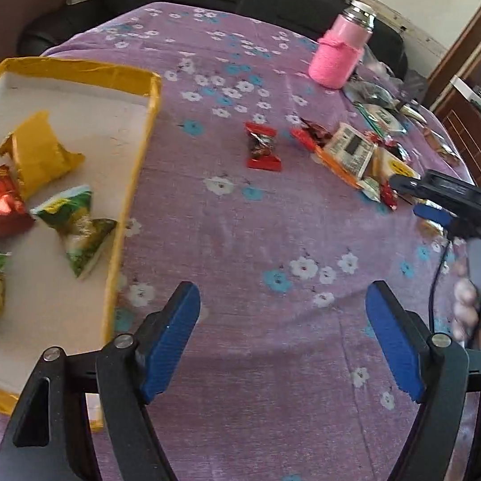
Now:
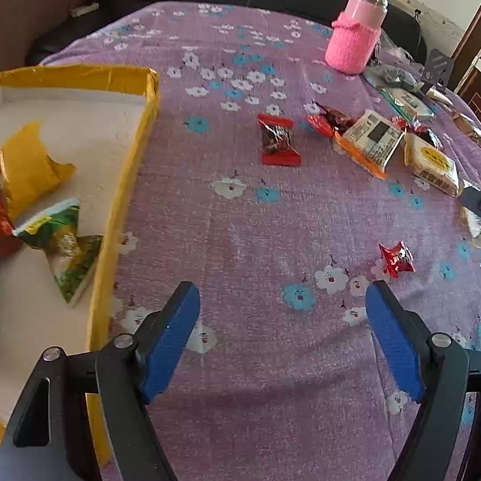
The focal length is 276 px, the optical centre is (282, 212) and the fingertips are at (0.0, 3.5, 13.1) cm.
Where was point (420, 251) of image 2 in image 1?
[382, 251]
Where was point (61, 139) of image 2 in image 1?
[68, 129]
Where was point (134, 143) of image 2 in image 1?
[143, 141]
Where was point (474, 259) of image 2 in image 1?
[432, 261]
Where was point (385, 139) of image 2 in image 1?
[358, 151]
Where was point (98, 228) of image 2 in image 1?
[106, 212]
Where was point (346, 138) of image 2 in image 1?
[327, 151]
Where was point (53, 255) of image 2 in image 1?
[67, 234]
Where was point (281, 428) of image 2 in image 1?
[262, 391]
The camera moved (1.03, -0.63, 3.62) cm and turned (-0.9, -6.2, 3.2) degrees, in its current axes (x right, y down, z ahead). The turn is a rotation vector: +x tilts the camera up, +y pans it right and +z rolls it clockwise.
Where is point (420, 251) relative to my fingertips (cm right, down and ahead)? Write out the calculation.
Match in image 1: (382, 251)
Lens distortion: too large to triangulate
Estimated depth ≈ 24.0 cm
Right of the camera ≈ 13.3 cm
Down from the camera ≈ 3.8 cm
From the fingertips = (right, down, depth) − fingertips = (13.3, 3.8, 24.0) − (0.0, 3.5, 13.1) = (13.3, 0.3, 10.9) cm
Is that point where the fingertips would close? no
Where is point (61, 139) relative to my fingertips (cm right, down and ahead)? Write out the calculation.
Match in image 1: (68, 129)
Lens distortion: large, but it mostly cancels out here
Corrected for the turn = (68, 129) rotated by (0.9, 6.2, -3.2) degrees = (108, 141)
Shift in x = 108 − 61 = 47 px
Pixels from centre = 108 − 282 = -174 px
Depth = (focal length × move right − pixels from centre × move ahead) / shift = (276 × 1.03 − (-174) × 3.62) / 47 = (284.28 − (-629.88)) / 47 = 914.16 / 47 = 19.5 cm
Right of the camera ≈ -21.3 cm
Down from the camera ≈ -7.0 cm
From the fingertips = (right, down, depth) − fingertips = (-21.3, -7.0, 19.5) − (0.0, 3.5, 13.1) = (-21.3, -10.5, 6.4) cm
Is that point where the fingertips would close? no
